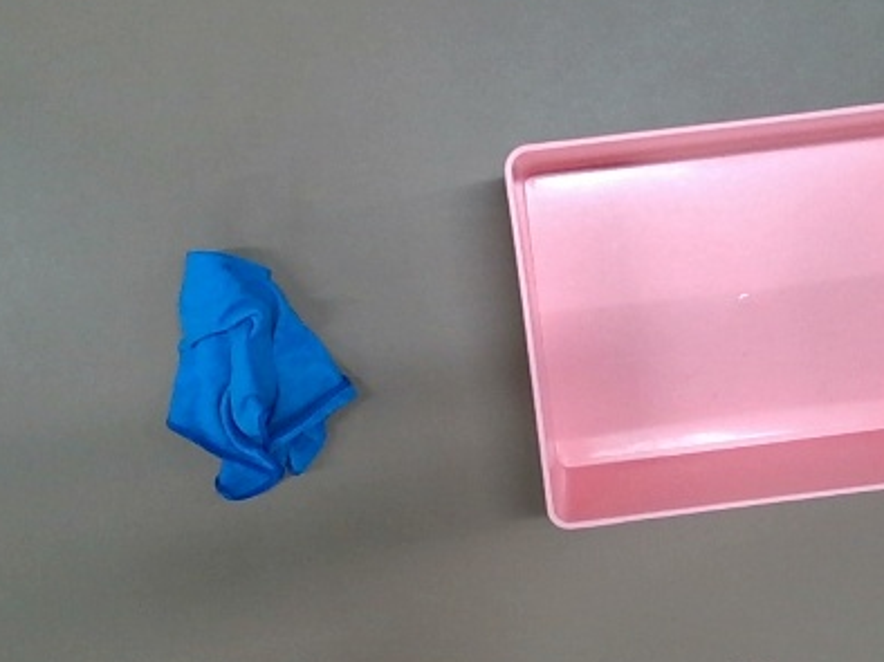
Width of the cloth located at [261, 387] please.
Answer:
111 mm
Q: distance between the pink bin located at [784, 308] and the cloth located at [261, 387]?
Answer:
371 mm
